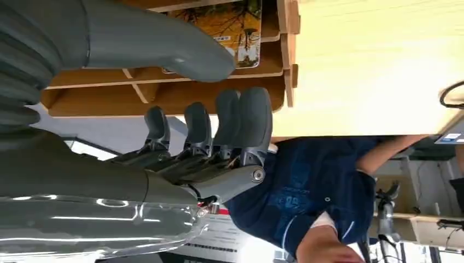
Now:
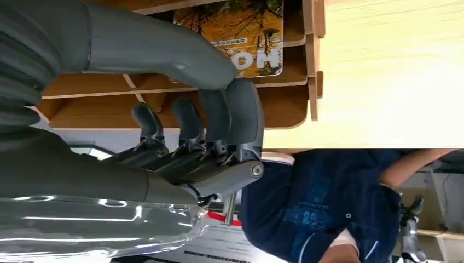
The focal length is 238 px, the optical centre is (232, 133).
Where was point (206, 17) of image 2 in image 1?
[195, 17]
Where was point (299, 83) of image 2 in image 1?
[275, 74]
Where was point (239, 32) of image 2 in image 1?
[224, 31]
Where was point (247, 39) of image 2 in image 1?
[230, 37]
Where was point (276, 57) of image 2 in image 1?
[254, 52]
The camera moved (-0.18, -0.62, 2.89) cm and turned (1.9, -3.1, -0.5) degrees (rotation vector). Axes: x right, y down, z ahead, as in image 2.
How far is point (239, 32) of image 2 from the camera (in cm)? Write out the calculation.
Same point in image 1: (224, 31)
Lens distortion: small
With the camera's turn undone = (224, 31) rotated by (-1.9, 3.1, 0.5) degrees = (238, 40)
Shift in y = 40 - 32 = 8 px, too small to triangulate
Estimated depth ≈ 13.2 cm
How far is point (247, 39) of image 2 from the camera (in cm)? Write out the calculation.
Same point in image 1: (230, 37)
Lens distortion: small
With the camera's turn undone = (230, 37) rotated by (-1.9, 3.1, 0.5) degrees = (244, 46)
Shift in y = 46 - 39 = 7 px, too small to triangulate
Estimated depth ≈ 13.0 cm
